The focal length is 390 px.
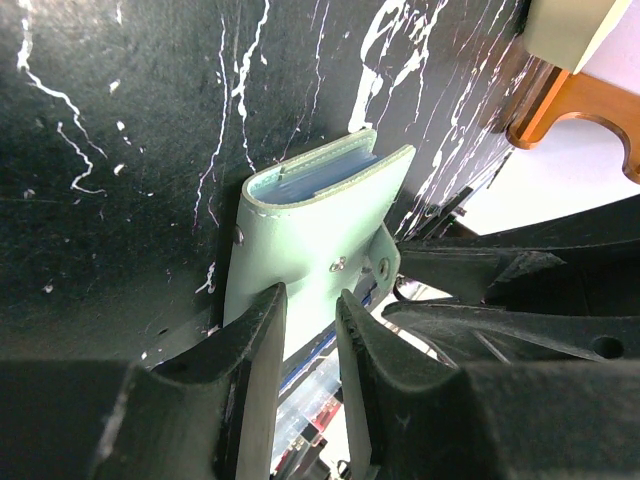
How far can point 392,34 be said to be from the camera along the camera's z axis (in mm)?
130

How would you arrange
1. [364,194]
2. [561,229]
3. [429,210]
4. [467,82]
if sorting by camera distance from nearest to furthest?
1. [364,194]
2. [561,229]
3. [467,82]
4. [429,210]

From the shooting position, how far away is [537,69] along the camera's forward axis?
0.413m

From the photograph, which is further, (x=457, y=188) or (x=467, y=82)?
(x=457, y=188)

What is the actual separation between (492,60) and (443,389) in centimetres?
27.0

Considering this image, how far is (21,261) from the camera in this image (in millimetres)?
72

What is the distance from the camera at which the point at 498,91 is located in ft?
1.057

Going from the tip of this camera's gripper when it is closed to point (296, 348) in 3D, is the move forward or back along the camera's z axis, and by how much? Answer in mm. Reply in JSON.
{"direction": "forward", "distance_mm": 46}

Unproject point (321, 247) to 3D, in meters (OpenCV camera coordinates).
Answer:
(0.003, 0.002, 0.140)

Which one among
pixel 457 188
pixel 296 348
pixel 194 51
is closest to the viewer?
pixel 194 51

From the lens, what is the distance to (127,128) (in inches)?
2.89

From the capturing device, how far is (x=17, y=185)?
0.064 m

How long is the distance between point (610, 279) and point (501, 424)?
0.588 feet

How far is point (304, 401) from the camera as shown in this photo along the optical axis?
50.8 centimetres

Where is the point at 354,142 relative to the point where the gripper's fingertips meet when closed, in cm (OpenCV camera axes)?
(1.8, -5.7, 0.1)

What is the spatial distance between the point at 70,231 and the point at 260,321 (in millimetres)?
50

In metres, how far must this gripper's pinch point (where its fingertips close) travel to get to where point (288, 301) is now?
0.010

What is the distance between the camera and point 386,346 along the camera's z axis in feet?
0.288

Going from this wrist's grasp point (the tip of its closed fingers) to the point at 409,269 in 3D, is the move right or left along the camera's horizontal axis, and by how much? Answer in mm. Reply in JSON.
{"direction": "right", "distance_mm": 47}

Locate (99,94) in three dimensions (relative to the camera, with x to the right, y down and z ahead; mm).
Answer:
(-36, -25, 65)

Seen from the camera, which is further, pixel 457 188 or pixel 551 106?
pixel 551 106

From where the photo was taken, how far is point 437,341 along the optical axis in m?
0.175

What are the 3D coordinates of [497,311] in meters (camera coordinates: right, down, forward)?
(0.073, 0.027, 0.154)

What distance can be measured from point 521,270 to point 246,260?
0.128 m

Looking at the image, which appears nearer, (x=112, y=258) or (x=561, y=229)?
(x=112, y=258)

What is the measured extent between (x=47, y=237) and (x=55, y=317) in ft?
0.076

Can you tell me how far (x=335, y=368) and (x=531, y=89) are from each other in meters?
0.436
